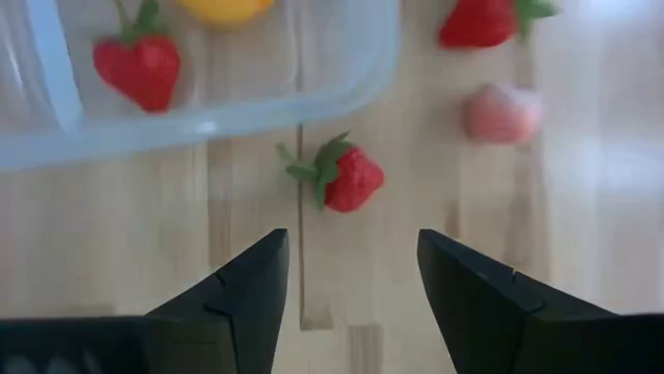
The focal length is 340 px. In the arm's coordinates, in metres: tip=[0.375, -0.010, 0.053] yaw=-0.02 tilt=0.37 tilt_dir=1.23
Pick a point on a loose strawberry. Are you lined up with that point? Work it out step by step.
Loose strawberry: at (353, 179)
Going straight down, the gripper lands at: (335, 222)
Gap right in the picture: about 0.006 m
Gap up in the picture: about 0.022 m
Picture right, in the arm's axes = (cos(yaw), sin(yaw)) = (cos(-0.02), sin(-0.02)) = (1.000, -0.020)
Picture up, in the arm's axes = (-sin(yaw), cos(yaw)) = (0.020, 1.000)
Move = gap right * picture right + gap up * picture up = 0.006 * (1.000, -0.020) + 0.022 * (0.020, 1.000) = (0.006, 0.022) m
Target = tip + move = (0.375, -0.010) + (0.006, 0.022) = (0.381, 0.012) m
Distance to move = sqrt(0.006^2 + 0.022^2) = 0.023 m
Lined up (within 0.02 m)? 0.023 >= 0.02, so no
